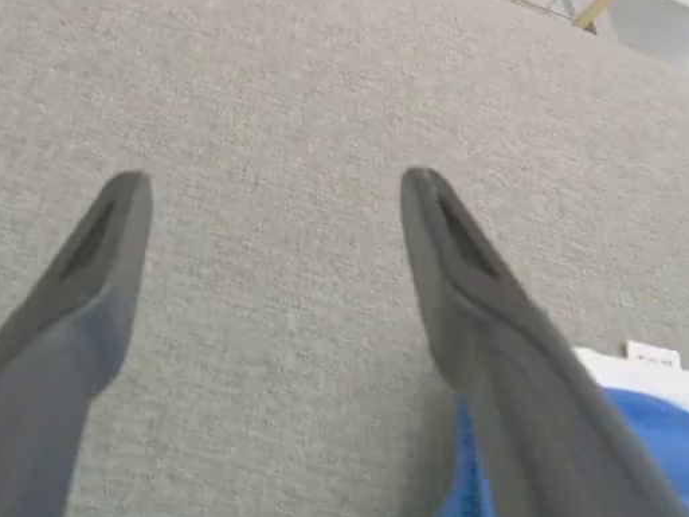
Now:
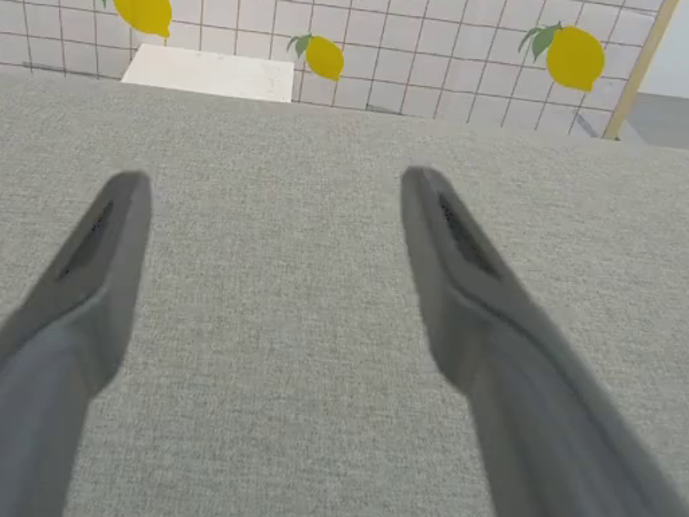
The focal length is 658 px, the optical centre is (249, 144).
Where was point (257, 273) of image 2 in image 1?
[252, 106]
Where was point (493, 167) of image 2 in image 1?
[491, 43]
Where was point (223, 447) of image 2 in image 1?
[200, 266]
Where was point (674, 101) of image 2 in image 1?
out of view
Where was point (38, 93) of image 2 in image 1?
out of view
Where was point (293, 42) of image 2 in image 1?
out of view
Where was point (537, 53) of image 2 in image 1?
out of view
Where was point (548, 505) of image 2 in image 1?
on the gripper
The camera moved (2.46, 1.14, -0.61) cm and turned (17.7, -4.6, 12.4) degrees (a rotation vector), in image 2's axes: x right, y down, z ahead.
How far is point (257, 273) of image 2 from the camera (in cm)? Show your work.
Match in image 1: (252, 106)
Lens distortion: small
Without the rotation = (252, 106) rotated by (-17.7, 4.6, -12.4) degrees = (320, 306)
Parallax in x = 320 - 257 = 63 px
Pixels from centre = 320 - 249 = 71 px
Depth = (focal length * move right - pixels from centre * move ahead) / parallax = (658 * 2.46 - 71 * (-0.61)) / 63 = (1618.68 - (-43.31)) / 63 = 1661.99 / 63 = 26.4 cm
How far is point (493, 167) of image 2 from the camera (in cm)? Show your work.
Match in image 1: (491, 43)
Lens distortion: small
Without the rotation = (491, 43) rotated by (-17.7, 4.6, -12.4) degrees = (544, 190)
Parallax in x = 544 - 493 = 51 px
Pixels from centre = 544 - 249 = 295 px
Depth = (focal length * move right - pixels from centre * move ahead) / parallax = (658 * 2.46 - 295 * (-0.61)) / 51 = (1618.68 - (-179.95)) / 51 = 1798.63 / 51 = 35.3 cm
